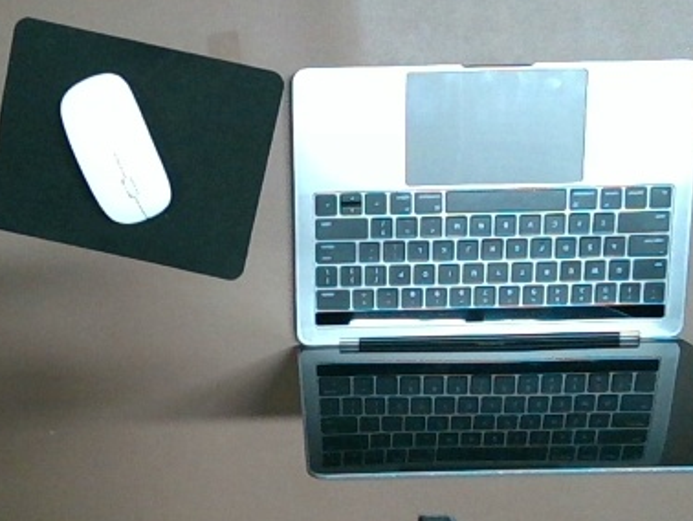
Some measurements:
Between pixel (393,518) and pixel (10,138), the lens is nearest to pixel (10,138).
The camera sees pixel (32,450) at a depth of 551mm.
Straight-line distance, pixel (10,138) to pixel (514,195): 385mm.
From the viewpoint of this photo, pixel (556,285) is 574mm away.
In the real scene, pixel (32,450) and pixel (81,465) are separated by 42mm, point to point.
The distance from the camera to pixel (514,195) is 558mm.
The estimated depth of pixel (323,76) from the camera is 528mm.
